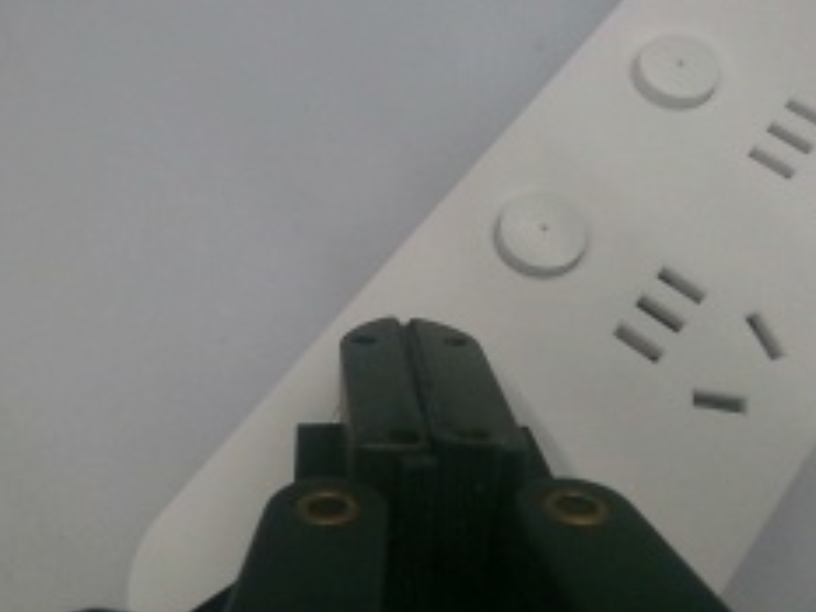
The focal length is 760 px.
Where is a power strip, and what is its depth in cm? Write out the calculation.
Position in the image: (681, 243)
Edges: (477, 166), (804, 457)
Span in the image = √((804 - 477)² + (457 - 166)²) = 438 px
Real span ≈ 6.7 cm
Distance from the camera = focal length × real span / span in the image = 760 × 6.7 / 438 = 11.6 cm
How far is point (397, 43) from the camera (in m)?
0.182
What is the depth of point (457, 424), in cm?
7.6
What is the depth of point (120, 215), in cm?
16.7
